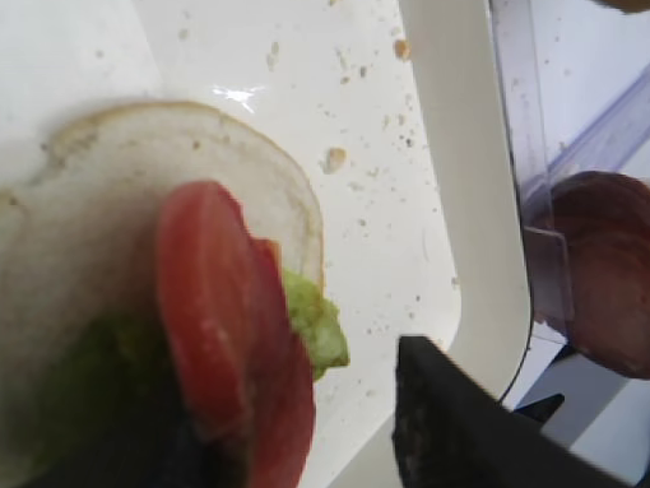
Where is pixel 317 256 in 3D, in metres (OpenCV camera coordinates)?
(-0.002, 0.003, 0.159)

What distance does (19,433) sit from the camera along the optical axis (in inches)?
4.54

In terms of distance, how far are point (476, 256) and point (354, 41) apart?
0.09m

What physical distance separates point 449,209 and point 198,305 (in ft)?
0.46

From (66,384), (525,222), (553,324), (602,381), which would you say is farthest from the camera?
(602,381)

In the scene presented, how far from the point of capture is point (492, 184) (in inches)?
7.90

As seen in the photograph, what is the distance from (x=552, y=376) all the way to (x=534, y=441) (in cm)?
34.3

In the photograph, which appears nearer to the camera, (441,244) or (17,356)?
(17,356)

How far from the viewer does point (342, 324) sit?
7.58 inches

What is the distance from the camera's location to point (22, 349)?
0.370 feet

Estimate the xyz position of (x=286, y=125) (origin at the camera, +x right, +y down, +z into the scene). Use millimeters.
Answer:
(-10, -30, 160)

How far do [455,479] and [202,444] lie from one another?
0.04m

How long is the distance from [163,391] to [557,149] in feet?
0.72

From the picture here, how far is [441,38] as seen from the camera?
18.0cm

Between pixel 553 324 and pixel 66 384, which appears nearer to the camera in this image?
pixel 66 384

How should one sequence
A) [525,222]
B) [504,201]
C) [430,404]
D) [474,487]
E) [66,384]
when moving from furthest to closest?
1. [525,222]
2. [504,201]
3. [66,384]
4. [430,404]
5. [474,487]

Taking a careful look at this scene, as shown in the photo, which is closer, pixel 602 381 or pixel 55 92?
pixel 55 92

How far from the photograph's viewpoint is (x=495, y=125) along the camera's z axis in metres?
0.19

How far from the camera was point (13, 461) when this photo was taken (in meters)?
0.12

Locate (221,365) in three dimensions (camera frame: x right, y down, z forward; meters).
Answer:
(-0.016, 0.018, 0.094)

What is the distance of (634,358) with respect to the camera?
221 millimetres

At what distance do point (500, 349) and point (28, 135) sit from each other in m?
0.17

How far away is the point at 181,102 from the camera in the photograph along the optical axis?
0.13 metres
